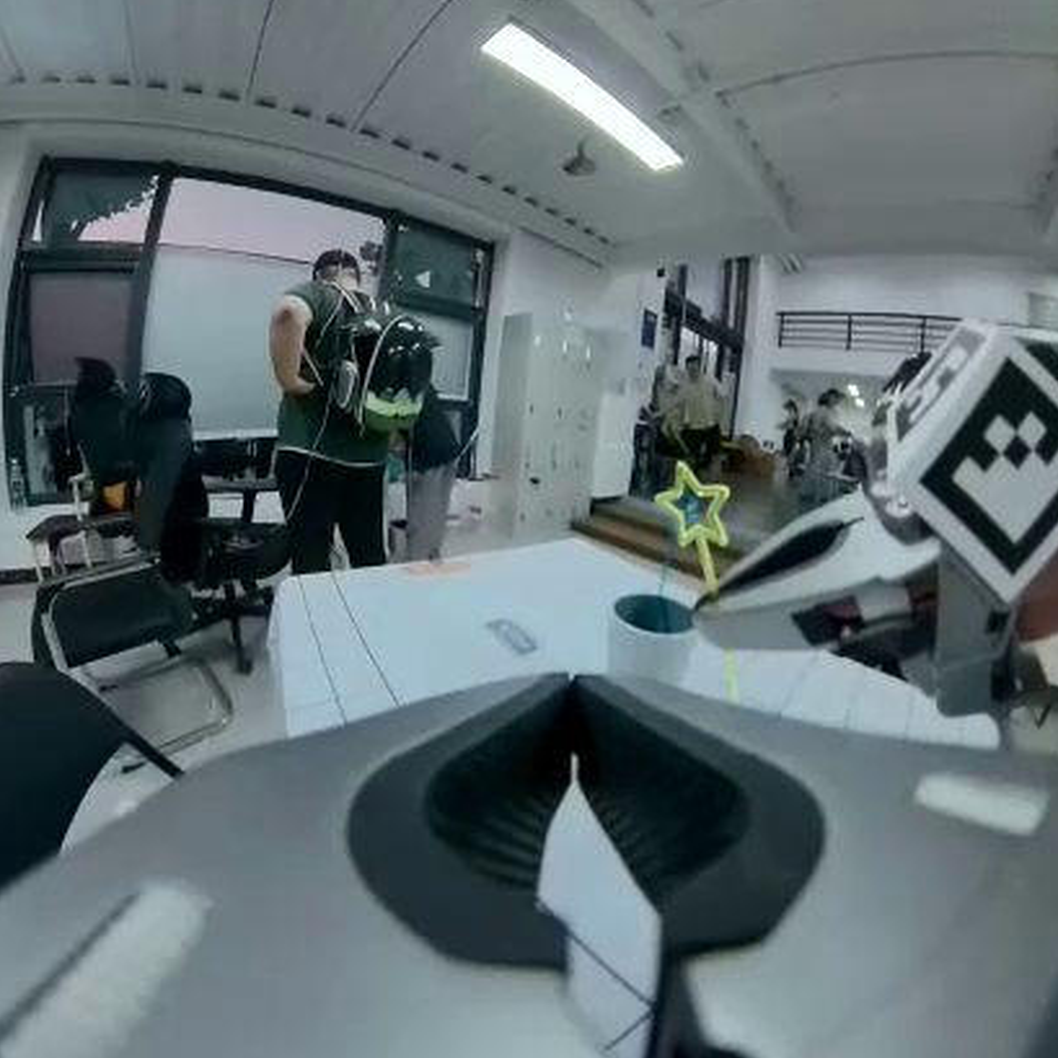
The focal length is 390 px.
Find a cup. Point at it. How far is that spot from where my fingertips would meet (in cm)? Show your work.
Where the fingertips would meet: pixel (590, 659), depth ≈ 11.0 cm
Cup: pixel (653, 637), depth ≈ 29.1 cm
Ahead = object depth − fingertip depth = 29.1 − 11.0 = 18.1 cm
Right of the fingertips ≈ 6.3 cm
Down from the fingertips ≈ 7.1 cm
Total distance = √(ahead² + right² + down²) = √(18.1² + 6.3² + 7.1²) = 20.4 cm
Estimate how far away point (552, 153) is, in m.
2.227
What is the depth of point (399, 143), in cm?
208.1
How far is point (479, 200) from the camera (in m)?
2.650
